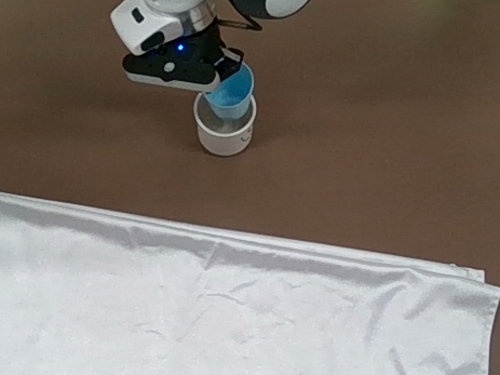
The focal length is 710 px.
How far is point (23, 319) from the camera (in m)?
1.064
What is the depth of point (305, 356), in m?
1.031
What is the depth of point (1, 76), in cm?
120.9
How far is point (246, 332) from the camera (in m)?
1.044
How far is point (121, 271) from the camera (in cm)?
108.4
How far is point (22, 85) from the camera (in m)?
1.208
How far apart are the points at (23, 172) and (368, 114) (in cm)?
57.0
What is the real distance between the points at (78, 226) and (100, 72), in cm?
28.0
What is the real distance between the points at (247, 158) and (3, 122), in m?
0.410
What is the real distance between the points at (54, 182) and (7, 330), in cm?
24.4
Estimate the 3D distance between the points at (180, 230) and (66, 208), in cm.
18.2
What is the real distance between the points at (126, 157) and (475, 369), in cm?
61.4
